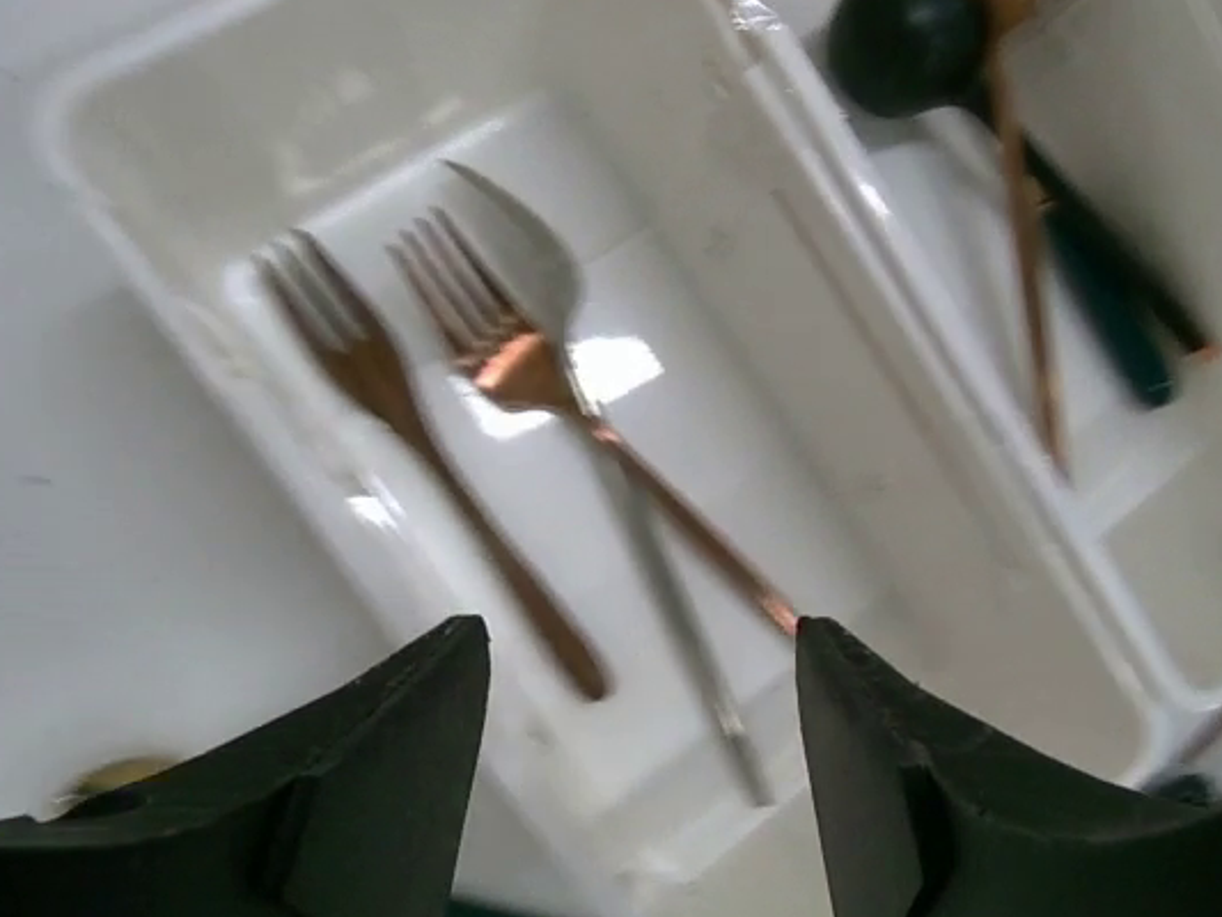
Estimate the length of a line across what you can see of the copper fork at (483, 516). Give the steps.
Physical size ≈ 16.4 cm
Edge pixels: (275, 243), (608, 680)
Size in the image = sqrt((608 - 275)^2 + (680 - 243)^2) = 549 px
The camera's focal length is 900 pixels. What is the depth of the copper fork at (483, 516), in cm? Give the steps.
Depth = focal length * physical size / size in the image = 900 * 16.4 / 549 = 26.9 cm
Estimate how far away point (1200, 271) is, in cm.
29.9
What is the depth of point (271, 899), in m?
0.071
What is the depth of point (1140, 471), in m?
0.330
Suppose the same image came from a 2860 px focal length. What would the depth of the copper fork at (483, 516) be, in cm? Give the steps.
Depth = focal length * physical size / size in the image = 2860 * 16.4 / 549 = 85.4 cm
